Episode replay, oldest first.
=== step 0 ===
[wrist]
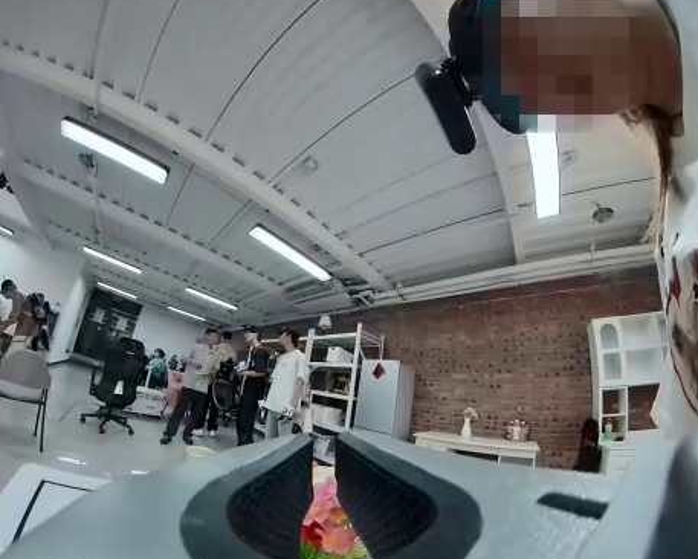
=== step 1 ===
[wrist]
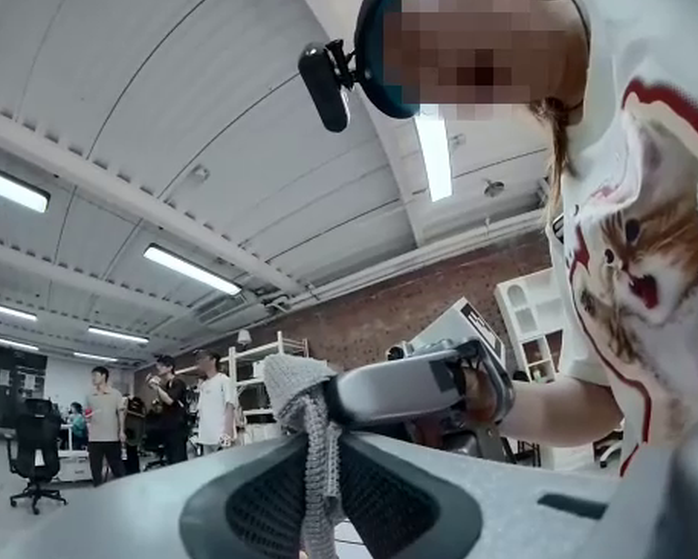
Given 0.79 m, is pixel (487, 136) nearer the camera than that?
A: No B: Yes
A: No
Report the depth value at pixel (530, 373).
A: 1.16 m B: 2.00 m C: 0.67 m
B: 2.00 m
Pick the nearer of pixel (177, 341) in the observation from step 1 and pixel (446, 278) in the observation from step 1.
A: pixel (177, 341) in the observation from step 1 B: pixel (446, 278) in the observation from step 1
B: pixel (446, 278) in the observation from step 1
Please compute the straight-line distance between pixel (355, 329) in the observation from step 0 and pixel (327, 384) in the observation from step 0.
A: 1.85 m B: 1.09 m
B: 1.09 m
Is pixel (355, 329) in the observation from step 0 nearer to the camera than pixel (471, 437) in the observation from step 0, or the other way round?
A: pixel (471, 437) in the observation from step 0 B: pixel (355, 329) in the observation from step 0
A: pixel (471, 437) in the observation from step 0
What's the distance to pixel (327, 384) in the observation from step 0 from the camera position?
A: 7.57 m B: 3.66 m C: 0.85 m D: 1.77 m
B: 3.66 m
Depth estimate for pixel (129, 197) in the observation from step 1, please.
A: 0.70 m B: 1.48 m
B: 1.48 m
